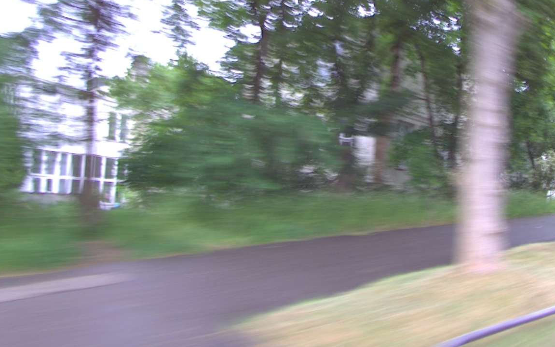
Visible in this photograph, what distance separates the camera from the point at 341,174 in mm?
11841

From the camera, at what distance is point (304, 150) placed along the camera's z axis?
10.1 meters

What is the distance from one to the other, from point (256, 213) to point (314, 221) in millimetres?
1171

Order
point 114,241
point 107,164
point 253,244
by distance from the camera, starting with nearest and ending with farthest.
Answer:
point 114,241
point 253,244
point 107,164

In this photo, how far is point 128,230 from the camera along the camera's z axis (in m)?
7.87

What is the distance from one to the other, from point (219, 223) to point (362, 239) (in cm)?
274

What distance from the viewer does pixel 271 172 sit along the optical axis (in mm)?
11121

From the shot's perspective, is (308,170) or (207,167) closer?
(207,167)

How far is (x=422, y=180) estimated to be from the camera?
1437 centimetres

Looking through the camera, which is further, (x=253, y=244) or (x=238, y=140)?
(x=238, y=140)

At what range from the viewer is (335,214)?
33.9 feet

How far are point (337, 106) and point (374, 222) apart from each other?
298 cm

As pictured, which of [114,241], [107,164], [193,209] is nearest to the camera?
[114,241]

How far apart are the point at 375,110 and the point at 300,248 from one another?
15.0 ft

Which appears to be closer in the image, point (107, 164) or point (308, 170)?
point (107, 164)

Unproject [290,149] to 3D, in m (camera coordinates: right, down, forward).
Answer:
(0.25, -0.43, 8.96)

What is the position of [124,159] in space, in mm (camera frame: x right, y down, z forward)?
(-3585, -303, 11673)

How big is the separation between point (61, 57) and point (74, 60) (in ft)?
1.39

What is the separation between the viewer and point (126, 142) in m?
11.9

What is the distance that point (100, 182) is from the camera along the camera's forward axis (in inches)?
396

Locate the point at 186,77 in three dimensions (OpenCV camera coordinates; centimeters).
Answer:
(-274, -279, 1492)

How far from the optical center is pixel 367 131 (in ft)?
38.2

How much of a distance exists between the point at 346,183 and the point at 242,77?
7165 mm
